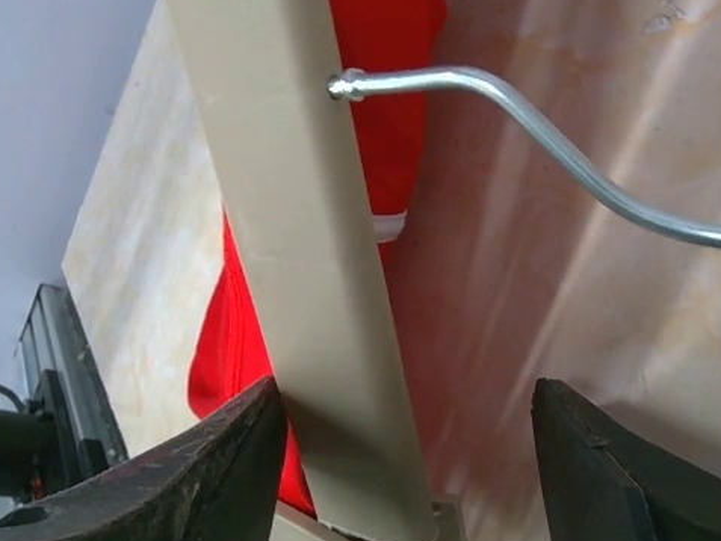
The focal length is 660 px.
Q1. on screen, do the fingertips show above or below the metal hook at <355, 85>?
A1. Below

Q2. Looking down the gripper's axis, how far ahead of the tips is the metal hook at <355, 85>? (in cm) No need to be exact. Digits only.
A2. 1

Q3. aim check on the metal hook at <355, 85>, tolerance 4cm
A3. No

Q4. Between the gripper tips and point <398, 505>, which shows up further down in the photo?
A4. Point <398, 505>

